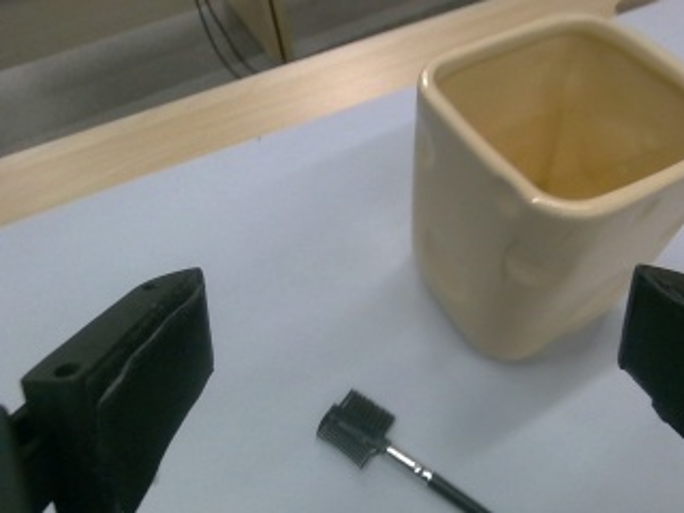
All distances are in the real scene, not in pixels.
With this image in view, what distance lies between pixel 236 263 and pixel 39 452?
191 millimetres

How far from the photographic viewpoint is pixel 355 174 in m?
0.279

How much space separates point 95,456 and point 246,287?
18.0 centimetres

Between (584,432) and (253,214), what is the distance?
19.8cm

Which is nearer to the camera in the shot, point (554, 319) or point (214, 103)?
point (554, 319)

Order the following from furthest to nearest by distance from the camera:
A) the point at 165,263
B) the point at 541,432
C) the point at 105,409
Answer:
the point at 165,263 → the point at 541,432 → the point at 105,409

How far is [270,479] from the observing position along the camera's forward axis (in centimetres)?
19.0

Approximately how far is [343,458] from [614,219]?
13.9 centimetres

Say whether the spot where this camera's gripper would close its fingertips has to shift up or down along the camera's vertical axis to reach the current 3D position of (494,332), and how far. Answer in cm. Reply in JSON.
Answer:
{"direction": "down", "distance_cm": 2.3}

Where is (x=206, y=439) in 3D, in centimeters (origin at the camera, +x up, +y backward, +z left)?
(-7.9, -20.3, 5.8)

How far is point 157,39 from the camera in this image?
1412 millimetres

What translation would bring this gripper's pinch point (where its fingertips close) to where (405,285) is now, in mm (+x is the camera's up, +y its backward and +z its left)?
(-7, -120, -15)

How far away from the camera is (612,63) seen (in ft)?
0.534

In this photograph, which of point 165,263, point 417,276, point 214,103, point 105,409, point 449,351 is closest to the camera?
point 105,409

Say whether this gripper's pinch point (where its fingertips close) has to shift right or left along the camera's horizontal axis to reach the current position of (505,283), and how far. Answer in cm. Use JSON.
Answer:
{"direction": "right", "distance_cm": 3.8}

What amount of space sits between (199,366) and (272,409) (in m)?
0.124

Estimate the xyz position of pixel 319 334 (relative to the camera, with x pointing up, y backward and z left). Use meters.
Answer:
(-0.037, -0.224, 0.010)

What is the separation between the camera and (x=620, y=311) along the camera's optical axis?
212 mm

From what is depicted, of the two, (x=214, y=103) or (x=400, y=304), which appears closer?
(x=400, y=304)

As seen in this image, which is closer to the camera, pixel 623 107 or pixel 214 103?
pixel 623 107

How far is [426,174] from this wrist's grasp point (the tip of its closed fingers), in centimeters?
6.9

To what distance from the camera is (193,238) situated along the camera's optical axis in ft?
0.869

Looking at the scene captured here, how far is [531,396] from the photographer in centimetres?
19.6

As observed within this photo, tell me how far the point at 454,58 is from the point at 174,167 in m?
0.201

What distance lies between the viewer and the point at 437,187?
0.164m

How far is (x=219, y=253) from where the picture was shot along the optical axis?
257 millimetres

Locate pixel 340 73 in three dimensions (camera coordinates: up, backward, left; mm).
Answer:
(146, -369, 0)
